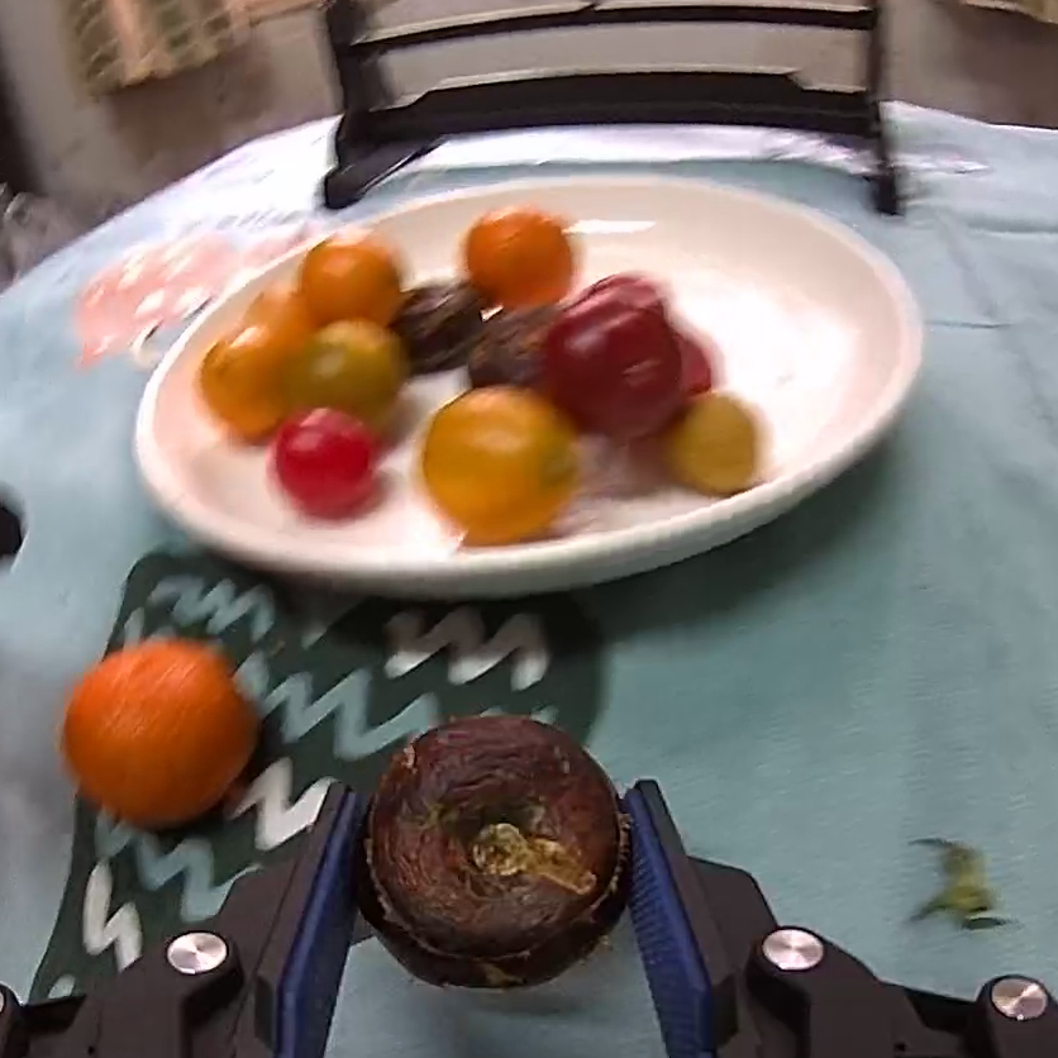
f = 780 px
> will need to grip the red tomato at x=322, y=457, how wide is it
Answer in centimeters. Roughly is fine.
3 cm
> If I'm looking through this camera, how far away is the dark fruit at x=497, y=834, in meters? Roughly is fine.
0.11 m
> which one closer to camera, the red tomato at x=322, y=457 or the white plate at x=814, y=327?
the red tomato
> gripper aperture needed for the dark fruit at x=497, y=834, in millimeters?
37 mm
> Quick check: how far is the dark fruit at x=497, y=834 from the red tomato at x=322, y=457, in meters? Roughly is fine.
0.13 m
